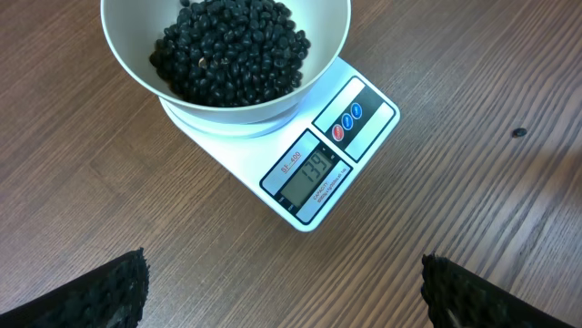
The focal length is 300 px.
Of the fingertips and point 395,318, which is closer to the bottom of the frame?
Point 395,318.
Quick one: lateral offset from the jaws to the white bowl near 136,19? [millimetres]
Left: 116 millimetres.
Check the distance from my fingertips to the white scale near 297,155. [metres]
0.17 metres.
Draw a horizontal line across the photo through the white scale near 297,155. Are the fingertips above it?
No.
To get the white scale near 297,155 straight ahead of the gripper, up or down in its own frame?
Down.
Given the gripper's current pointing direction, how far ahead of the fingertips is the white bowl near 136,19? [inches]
7 inches.
